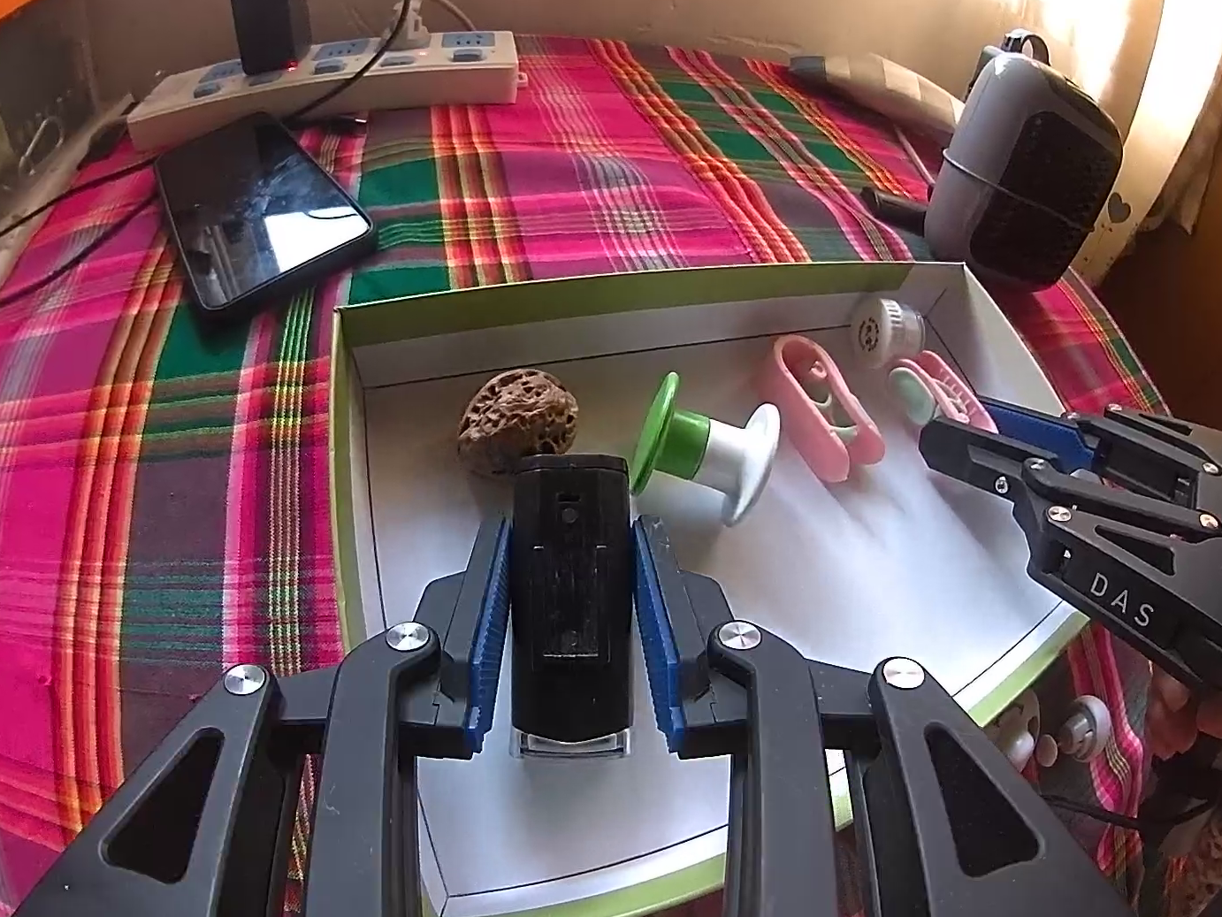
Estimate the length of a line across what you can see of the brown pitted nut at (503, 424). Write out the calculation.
Actual size ≈ 3.2 cm
Edges: (457, 443), (574, 396)
Apparent size = sqrt((574 - 457)^2 + (443 - 396)^2) = 126 px
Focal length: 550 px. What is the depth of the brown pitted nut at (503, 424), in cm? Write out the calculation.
Depth = focal length * actual size / apparent size = 550 * 3.2 / 126 = 14.0 cm
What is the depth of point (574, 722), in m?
0.09
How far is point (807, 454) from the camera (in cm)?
15.7
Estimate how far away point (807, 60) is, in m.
0.38
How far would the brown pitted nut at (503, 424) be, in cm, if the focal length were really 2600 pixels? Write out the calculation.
Depth = focal length * actual size / apparent size = 2600 * 3.2 / 126 = 66.0 cm
